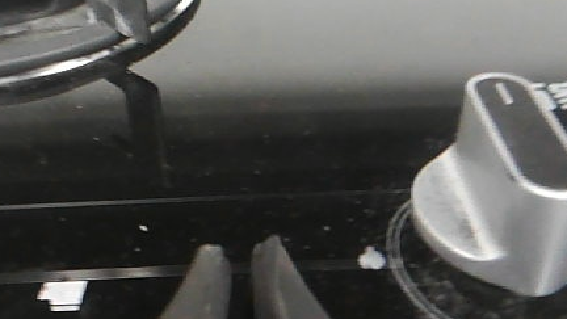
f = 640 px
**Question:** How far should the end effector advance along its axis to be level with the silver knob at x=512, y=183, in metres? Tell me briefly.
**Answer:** The approach depth from the fingertips to the silver knob at x=512, y=183 is about 0.018 metres.

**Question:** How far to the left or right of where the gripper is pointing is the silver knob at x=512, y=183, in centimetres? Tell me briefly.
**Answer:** Measured left/right from the fingertips, the silver knob at x=512, y=183 sits 5.5 centimetres to the right.

